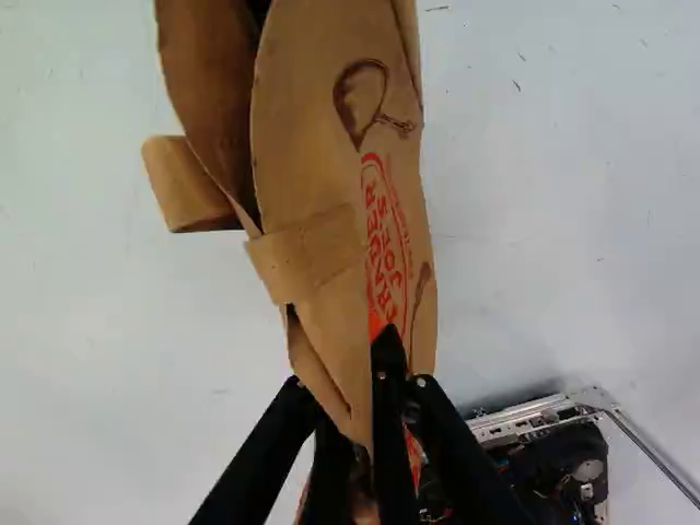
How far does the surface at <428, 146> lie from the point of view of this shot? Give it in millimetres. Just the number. 421
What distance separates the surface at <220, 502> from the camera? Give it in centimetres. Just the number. 7.9
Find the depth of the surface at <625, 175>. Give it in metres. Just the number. 0.428
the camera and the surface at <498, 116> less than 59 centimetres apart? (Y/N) Y
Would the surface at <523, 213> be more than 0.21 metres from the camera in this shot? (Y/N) Y
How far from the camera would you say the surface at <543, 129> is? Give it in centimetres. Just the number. 41.0
